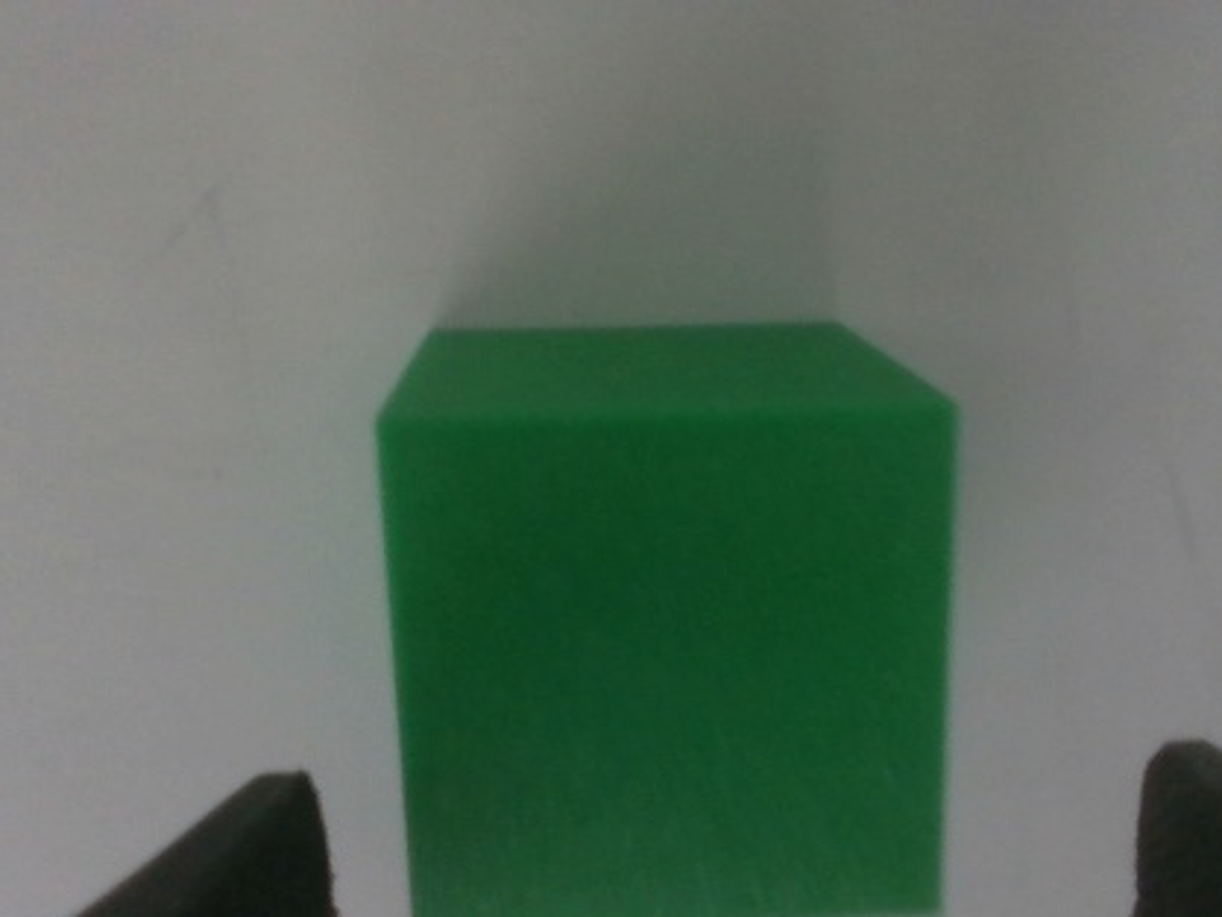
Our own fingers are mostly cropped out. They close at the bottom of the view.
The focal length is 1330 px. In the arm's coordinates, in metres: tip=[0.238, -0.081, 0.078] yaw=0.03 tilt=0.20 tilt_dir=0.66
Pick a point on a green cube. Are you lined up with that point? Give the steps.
Green cube: pixel (663, 634)
Where the gripper would land: (745, 871)
Error right in the picture ≈ -0.006 m
Error up in the picture ≈ 0.023 m
Picture right, in the arm's axes = (cos(yaw), sin(yaw)) = (cos(0.03), sin(0.03)) = (1.000, 0.030)
Picture up, in the arm's axes = (-sin(yaw), cos(yaw)) = (-0.030, 1.000)
Move = error right × picture right + error up × picture up = -0.006 × (1.000, 0.030) + 0.023 × (-0.030, 1.000) = (-0.007, 0.023) m
New position = tip + move = (0.238, -0.081) + (-0.007, 0.023) = (0.231, -0.058) m
Distance to move = √((-0.007)² + 0.023²) = 0.024 m
Lined up (within 0.02 m)? 0.024 ≥ 0.02, so no
